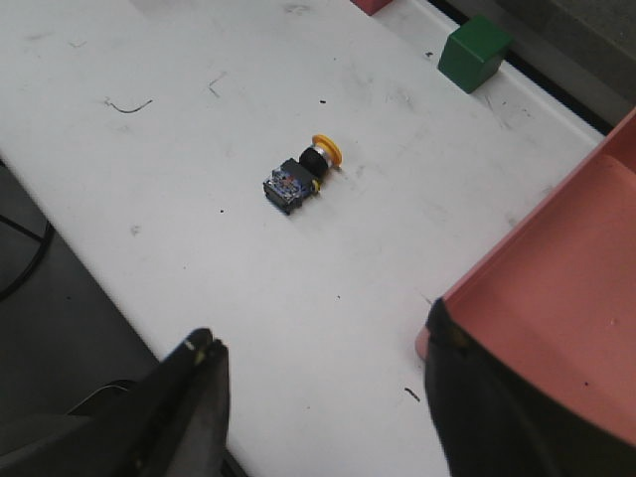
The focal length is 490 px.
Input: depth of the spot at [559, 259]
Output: It's about 454 millimetres away.
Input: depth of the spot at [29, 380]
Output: It's about 1073 millimetres away.
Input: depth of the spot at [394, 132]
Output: It's about 512 millimetres away.
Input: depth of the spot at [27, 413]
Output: It's about 1044 millimetres away.
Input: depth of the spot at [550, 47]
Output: It's about 500 millimetres away.
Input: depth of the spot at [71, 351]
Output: It's about 1102 millimetres away.
